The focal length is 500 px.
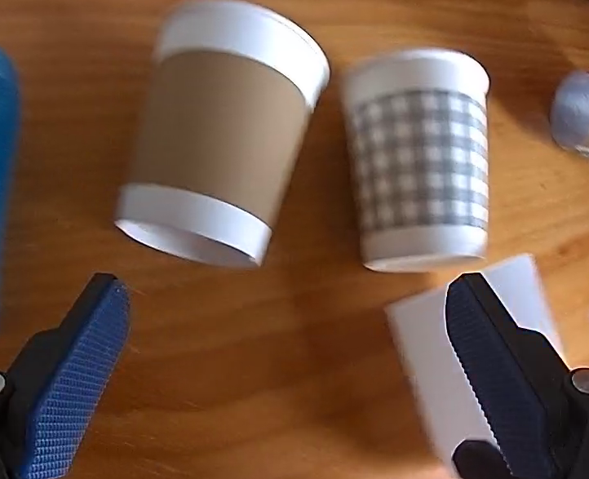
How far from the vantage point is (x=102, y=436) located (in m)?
0.168

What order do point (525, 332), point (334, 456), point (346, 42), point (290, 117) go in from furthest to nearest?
point (346, 42), point (334, 456), point (290, 117), point (525, 332)

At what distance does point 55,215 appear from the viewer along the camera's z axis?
0.606ft

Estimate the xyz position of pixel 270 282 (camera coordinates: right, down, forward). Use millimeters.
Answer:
(-10, 18, 211)

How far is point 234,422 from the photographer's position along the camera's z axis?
188mm

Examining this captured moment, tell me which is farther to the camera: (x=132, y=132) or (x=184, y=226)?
(x=132, y=132)

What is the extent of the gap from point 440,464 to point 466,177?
0.436ft

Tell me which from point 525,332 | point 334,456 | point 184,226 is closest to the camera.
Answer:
point 525,332

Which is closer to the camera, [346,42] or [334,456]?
[334,456]

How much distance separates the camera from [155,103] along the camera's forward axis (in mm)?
160

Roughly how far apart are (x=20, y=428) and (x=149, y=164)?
0.334ft

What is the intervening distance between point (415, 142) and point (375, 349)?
92 millimetres

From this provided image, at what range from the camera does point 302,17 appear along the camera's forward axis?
263 millimetres

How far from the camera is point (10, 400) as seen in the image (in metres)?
0.075

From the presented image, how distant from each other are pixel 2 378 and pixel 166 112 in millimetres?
105

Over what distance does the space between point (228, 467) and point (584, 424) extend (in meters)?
0.147

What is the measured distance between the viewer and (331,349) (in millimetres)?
211

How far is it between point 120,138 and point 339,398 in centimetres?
14.5

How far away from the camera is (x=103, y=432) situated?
0.554 feet

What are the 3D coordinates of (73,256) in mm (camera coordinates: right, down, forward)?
(-86, 9, 183)

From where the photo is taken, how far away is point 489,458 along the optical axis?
0.427ft

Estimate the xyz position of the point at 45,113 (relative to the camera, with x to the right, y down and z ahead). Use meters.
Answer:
(-0.109, -0.052, 0.194)

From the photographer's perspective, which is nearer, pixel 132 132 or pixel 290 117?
pixel 290 117
